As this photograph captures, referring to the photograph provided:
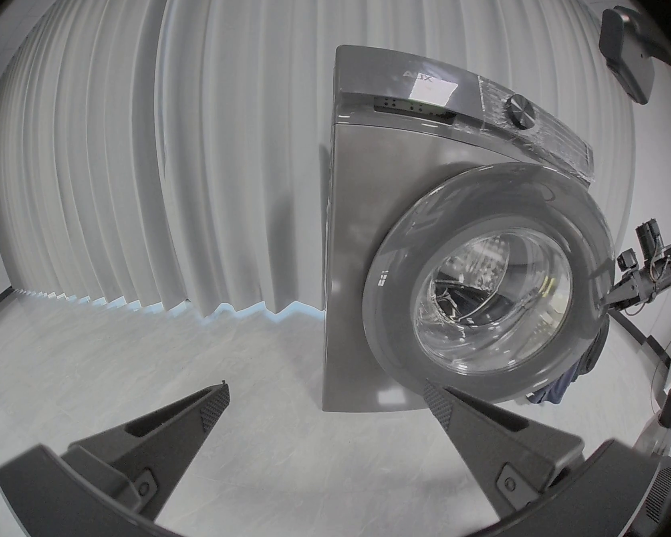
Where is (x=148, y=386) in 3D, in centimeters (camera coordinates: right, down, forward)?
(-69.9, 43.5, 52.8)

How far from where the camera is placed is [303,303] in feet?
3.489

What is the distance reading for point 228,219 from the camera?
2.649 feet

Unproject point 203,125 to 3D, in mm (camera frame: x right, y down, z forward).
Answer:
(-517, -586, 647)

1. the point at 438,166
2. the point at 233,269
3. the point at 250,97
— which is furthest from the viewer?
the point at 233,269

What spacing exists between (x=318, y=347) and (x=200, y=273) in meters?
0.646

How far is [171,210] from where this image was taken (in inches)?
28.87

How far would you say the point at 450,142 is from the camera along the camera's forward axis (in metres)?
0.258

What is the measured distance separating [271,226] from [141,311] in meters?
0.960

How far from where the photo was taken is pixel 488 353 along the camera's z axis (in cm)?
40.9

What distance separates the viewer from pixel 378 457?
0.443 m

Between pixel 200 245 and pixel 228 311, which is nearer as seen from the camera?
pixel 200 245

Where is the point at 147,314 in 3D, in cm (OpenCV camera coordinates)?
(-105.4, 24.5, 88.9)

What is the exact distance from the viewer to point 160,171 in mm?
674

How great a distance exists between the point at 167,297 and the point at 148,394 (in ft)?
1.773

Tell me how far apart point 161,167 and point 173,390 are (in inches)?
35.21

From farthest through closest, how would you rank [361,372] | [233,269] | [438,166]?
1. [233,269]
2. [361,372]
3. [438,166]

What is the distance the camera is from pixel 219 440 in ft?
1.428

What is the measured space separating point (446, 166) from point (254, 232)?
76.1 centimetres

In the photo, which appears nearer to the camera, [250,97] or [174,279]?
[250,97]

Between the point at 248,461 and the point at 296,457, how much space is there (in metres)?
0.135

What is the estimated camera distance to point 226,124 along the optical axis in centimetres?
64.2
